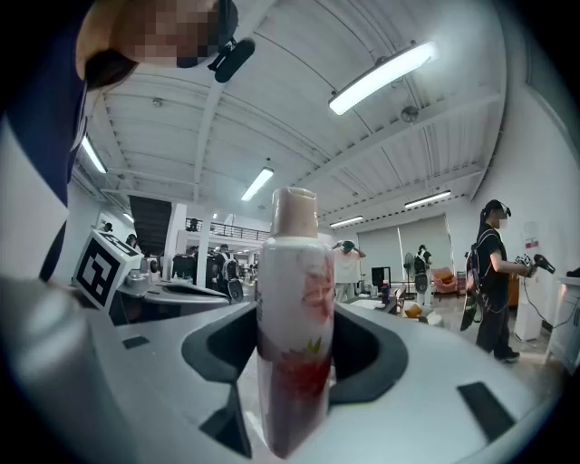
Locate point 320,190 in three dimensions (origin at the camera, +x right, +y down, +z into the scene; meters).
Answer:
(0.649, -1.079, 3.164)

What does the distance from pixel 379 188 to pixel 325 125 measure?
212.9cm

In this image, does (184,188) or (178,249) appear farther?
(178,249)

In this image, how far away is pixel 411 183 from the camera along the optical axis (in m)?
2.50

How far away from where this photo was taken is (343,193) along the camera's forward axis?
3248 millimetres

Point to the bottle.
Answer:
[294,327]

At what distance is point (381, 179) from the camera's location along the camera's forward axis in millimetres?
2555

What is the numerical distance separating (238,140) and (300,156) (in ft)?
3.33

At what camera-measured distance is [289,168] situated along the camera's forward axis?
2.42 metres

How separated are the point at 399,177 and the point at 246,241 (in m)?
6.80

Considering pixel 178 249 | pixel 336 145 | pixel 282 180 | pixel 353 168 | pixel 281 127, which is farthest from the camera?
pixel 178 249

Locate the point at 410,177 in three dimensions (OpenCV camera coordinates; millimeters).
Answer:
(2508, -1262, 2290)

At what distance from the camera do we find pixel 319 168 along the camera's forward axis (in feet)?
7.79

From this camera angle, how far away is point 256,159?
2.16 metres

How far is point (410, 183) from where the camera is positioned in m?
2.49

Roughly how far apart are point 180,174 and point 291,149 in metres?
2.41

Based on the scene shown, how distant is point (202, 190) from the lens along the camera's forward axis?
3066 millimetres
